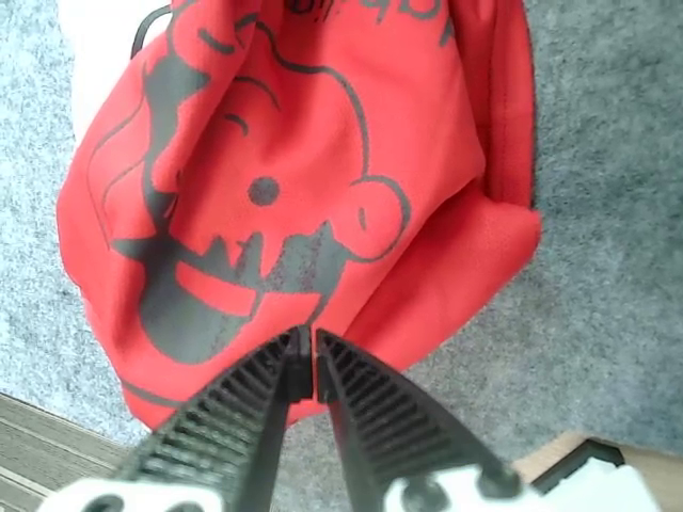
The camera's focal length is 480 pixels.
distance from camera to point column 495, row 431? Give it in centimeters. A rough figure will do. 22 centimeters
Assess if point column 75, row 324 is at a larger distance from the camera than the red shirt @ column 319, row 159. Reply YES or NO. YES
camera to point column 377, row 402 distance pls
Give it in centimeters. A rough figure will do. 10 centimeters
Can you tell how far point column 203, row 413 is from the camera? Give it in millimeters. 96 millimeters
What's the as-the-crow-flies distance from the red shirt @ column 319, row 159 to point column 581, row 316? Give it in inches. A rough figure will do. 5 inches
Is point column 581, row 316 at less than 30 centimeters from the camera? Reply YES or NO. YES
